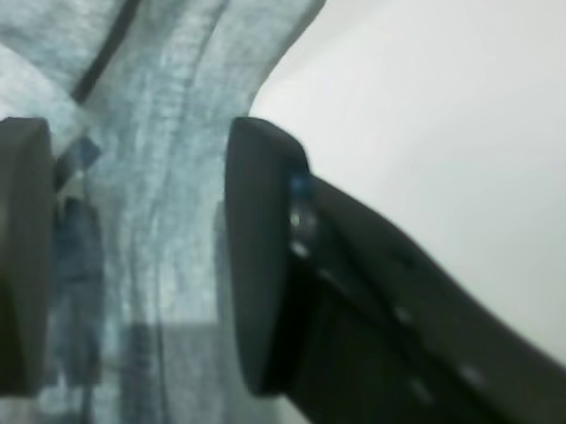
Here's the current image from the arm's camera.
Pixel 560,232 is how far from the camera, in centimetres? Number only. 19
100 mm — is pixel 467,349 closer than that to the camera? Yes
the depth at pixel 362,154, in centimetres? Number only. 18
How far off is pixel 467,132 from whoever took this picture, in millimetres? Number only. 185
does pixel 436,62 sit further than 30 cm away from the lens No
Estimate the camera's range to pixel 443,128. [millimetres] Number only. 184
